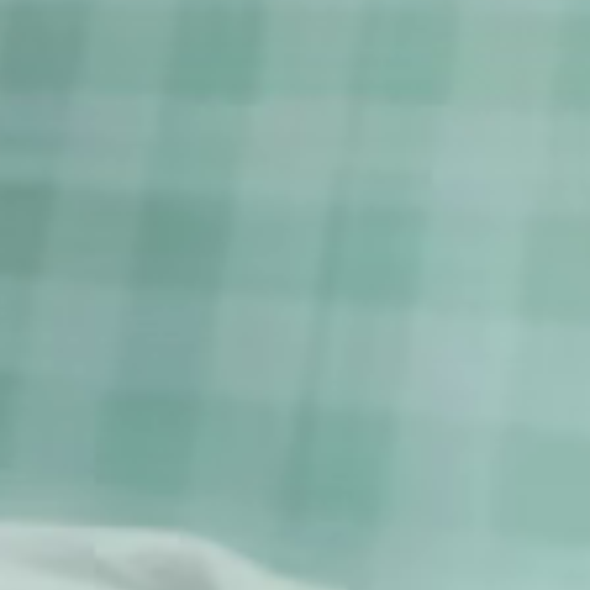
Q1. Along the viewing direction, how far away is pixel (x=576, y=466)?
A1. 43.7 cm.

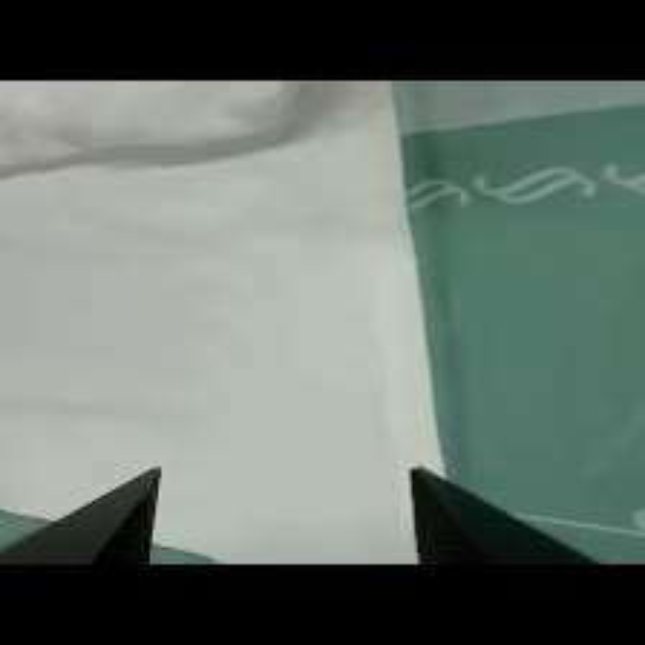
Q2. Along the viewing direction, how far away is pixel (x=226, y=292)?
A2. 28.0 cm.

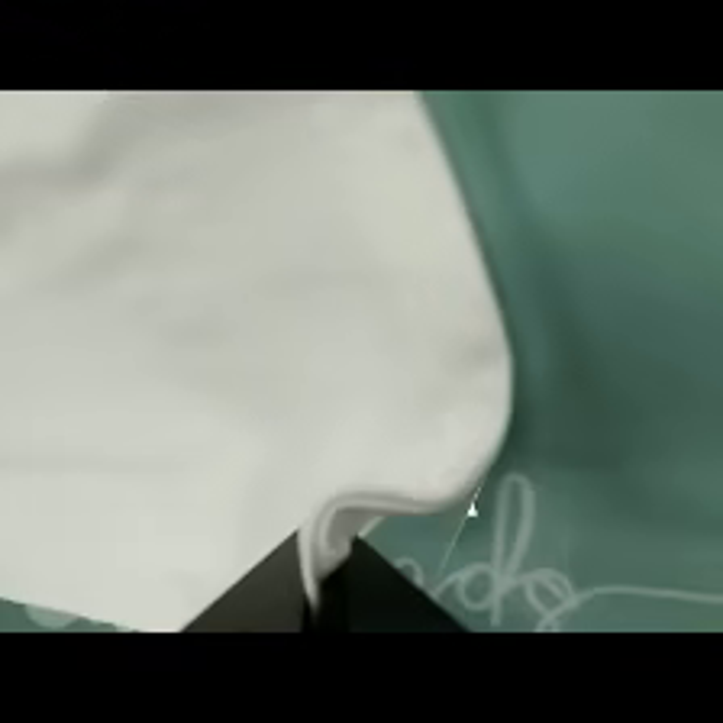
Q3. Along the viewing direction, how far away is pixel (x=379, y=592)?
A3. 14.8 cm.

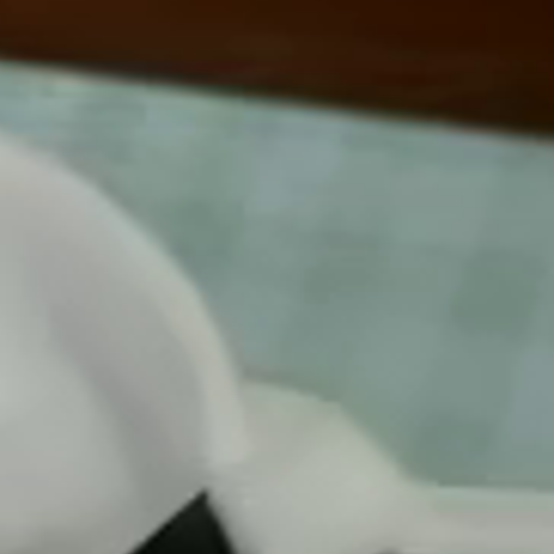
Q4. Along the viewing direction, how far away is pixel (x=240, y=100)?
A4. 71.0 cm.

